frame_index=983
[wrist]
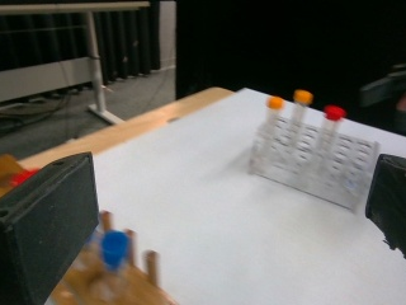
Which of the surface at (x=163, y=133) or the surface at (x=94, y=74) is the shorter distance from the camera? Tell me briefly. It looks like the surface at (x=163, y=133) is nearer.
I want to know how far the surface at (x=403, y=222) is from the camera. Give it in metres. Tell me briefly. It's about 0.072 meters away.
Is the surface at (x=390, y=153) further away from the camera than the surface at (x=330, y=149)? Yes
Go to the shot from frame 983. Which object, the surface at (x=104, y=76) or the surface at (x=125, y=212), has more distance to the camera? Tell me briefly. the surface at (x=104, y=76)
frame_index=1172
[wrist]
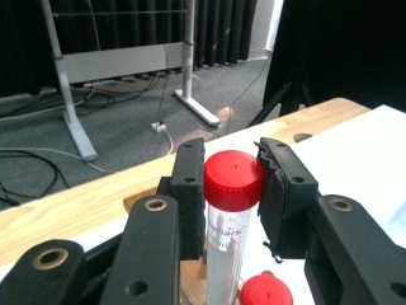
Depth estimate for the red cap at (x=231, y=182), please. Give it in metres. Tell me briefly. 0.091 meters, roughly.
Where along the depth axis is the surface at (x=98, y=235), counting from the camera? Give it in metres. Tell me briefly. Estimated at 0.285 meters.
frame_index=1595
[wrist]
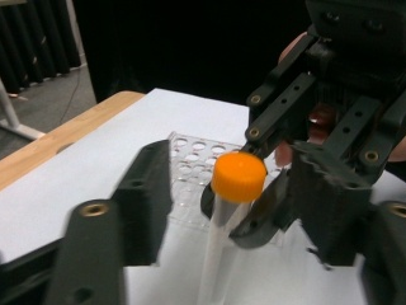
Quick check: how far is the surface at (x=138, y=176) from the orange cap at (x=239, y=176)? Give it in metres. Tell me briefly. Roughly 0.040 meters in a straight line.
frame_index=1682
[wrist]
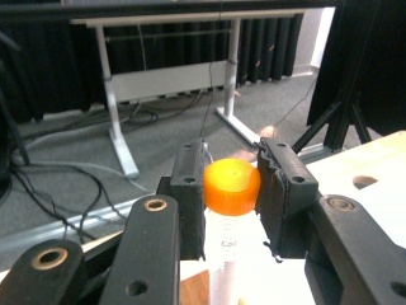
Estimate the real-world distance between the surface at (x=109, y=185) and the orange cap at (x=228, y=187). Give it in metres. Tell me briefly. It comes to 1.340 meters.
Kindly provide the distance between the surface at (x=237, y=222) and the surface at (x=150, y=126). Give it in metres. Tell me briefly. Approximately 1.761 meters.
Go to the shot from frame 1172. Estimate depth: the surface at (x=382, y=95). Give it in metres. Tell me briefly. Roughly 1.139 meters.
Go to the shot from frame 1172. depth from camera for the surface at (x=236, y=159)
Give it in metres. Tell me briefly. Close to 0.101 meters.
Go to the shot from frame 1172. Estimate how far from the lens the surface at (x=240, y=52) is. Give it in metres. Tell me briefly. I'd say 2.589 meters.
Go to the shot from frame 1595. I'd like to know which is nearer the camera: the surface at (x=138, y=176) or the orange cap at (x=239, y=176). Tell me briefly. Should be the surface at (x=138, y=176).
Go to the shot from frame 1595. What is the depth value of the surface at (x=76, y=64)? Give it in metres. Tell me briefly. It's about 2.456 meters away.
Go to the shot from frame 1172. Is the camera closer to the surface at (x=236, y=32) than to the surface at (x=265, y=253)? No
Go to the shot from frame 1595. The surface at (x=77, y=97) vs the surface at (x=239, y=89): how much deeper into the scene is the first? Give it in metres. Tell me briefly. About 0.872 meters.
